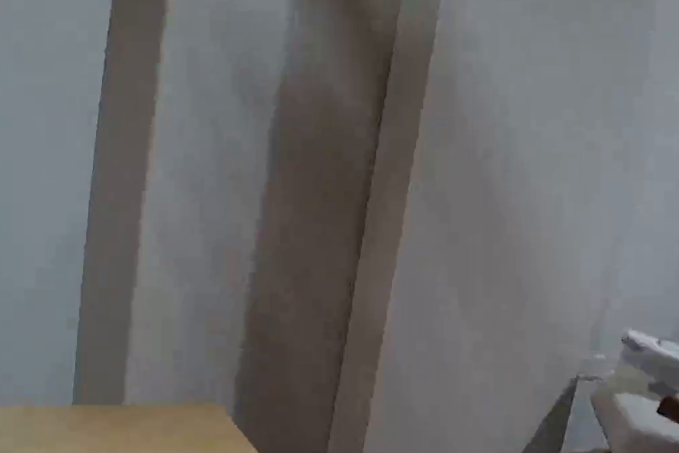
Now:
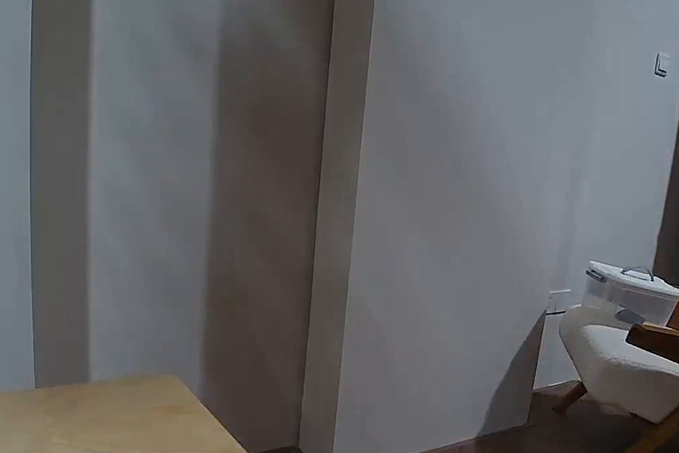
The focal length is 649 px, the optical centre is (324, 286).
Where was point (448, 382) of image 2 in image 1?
[475, 440]
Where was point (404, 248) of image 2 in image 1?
[441, 303]
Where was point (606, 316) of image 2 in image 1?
[639, 386]
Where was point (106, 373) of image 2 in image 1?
[146, 403]
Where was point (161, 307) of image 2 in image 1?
[199, 340]
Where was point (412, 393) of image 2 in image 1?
[438, 448]
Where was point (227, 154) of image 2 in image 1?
[276, 198]
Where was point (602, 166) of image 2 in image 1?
[644, 236]
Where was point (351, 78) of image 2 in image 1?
[402, 134]
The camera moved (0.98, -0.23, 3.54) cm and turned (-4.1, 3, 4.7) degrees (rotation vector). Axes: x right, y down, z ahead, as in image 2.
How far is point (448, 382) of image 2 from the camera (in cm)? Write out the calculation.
In image 1: (475, 440)
Lens distortion: small
Without the rotation = (475, 440) rotated by (4.1, -3, -4.7) degrees = (448, 379)
Parallax in y = 379 - 382 = -3 px, too small to triangulate
Depth ≈ 204.7 cm
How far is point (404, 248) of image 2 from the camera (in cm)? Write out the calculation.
In image 1: (441, 303)
Lens distortion: small
Without the rotation = (441, 303) rotated by (4.1, -3, -4.7) degrees = (405, 248)
Parallax in x = 405 - 404 = 1 px, too small to triangulate
Depth ≈ 180.6 cm
